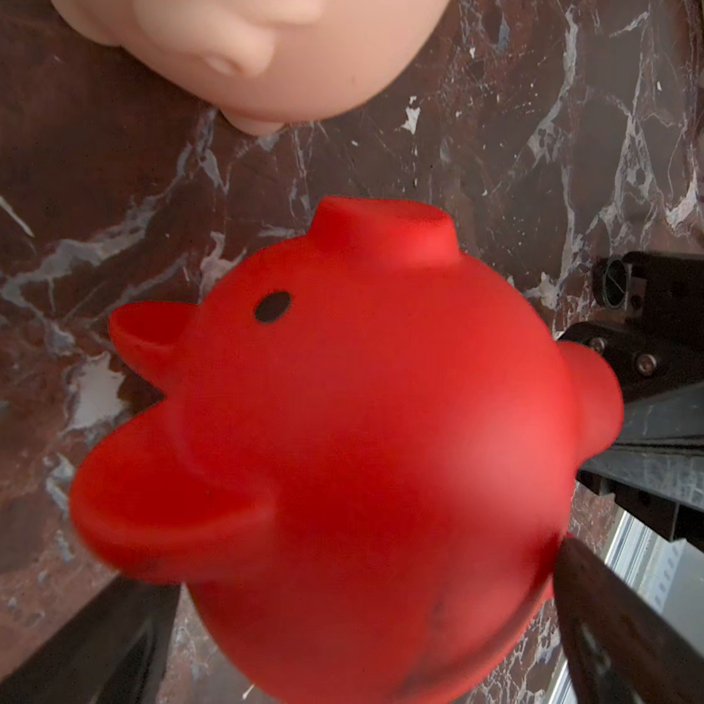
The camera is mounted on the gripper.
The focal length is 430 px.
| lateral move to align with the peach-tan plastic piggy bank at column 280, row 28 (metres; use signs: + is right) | -0.015 |
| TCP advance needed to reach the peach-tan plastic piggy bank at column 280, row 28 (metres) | 0.026 |
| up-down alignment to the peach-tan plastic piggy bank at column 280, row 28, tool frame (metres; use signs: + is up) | 0.097 |
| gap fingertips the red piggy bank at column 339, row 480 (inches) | 1.5 |
